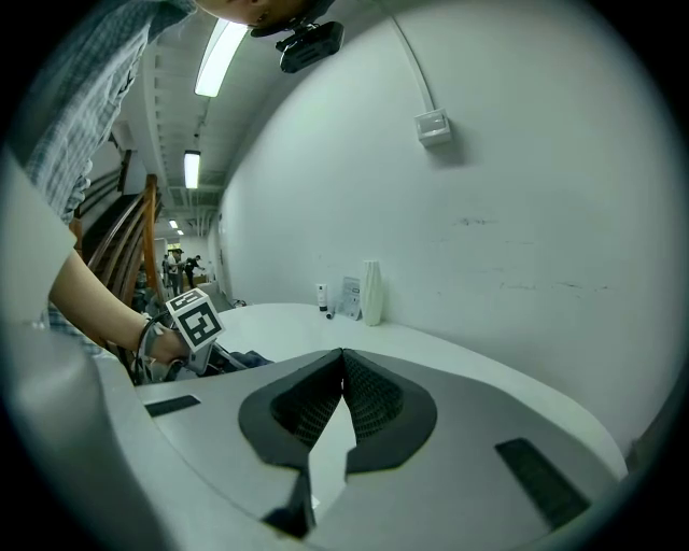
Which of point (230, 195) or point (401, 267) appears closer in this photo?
point (401, 267)

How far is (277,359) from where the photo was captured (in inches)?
14.06

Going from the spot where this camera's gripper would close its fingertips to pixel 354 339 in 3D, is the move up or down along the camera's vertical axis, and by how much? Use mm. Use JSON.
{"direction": "down", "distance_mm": 139}

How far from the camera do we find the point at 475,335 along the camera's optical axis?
343mm

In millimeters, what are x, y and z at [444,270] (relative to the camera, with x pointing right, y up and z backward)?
(262, 4, -392)

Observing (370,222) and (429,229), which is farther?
(370,222)

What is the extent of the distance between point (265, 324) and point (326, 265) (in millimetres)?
348

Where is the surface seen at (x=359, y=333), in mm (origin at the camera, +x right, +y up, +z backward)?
(43, -185, -476)

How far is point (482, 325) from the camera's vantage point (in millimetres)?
330

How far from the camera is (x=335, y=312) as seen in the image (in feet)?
2.060

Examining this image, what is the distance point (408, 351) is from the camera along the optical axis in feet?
1.207

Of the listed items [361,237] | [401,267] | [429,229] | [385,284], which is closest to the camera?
[429,229]

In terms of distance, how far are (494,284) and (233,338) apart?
0.753m

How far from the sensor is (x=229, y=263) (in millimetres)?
2329

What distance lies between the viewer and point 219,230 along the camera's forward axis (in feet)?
9.690

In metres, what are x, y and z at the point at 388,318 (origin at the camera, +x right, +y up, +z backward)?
(0.145, -0.154, -0.528)

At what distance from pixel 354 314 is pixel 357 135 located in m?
0.671

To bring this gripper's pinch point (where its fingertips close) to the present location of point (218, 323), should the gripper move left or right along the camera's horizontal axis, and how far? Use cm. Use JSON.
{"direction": "left", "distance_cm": 19.5}

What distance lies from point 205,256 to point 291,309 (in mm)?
4934

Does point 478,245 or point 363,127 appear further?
point 363,127

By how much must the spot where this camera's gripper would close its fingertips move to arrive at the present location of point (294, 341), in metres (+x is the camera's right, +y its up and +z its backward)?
(-0.140, -0.149, -0.334)

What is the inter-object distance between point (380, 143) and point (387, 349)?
63.1 centimetres

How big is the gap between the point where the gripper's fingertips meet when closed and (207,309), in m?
0.228

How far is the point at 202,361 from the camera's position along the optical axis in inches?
7.32

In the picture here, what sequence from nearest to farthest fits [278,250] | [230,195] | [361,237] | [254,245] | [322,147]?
[361,237] → [322,147] → [278,250] → [254,245] → [230,195]

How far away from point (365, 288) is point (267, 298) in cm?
107.6

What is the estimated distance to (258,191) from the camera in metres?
1.196
